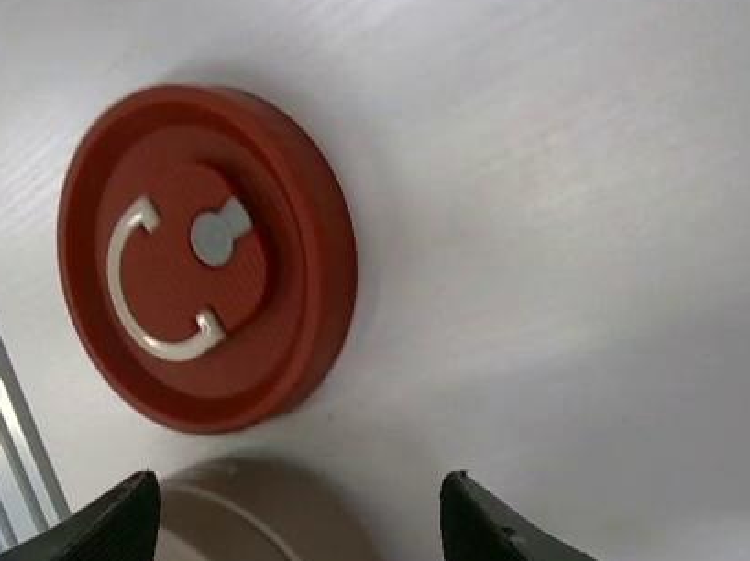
[INFO] the red round lid depth estimate: 22.7 centimeters
[INFO] sideways move to the red round lid: Left by 3.0 centimeters
